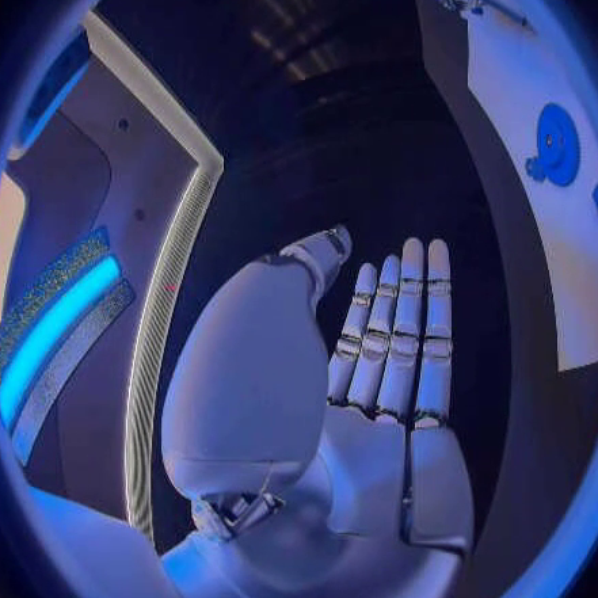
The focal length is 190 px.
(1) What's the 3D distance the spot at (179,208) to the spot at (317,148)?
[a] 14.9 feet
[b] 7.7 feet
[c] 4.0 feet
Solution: [c] 4.0 feet
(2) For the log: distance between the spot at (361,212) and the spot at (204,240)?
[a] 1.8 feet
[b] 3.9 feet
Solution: [b] 3.9 feet
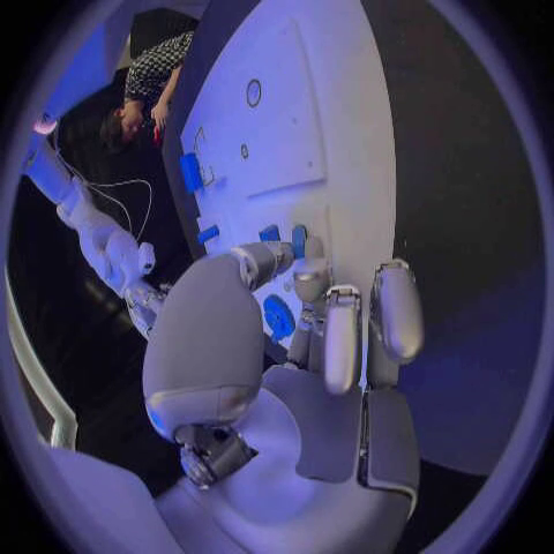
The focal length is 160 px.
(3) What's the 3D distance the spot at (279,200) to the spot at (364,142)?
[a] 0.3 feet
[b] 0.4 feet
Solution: [a] 0.3 feet
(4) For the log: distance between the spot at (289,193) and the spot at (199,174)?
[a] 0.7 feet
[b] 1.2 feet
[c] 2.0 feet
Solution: [a] 0.7 feet
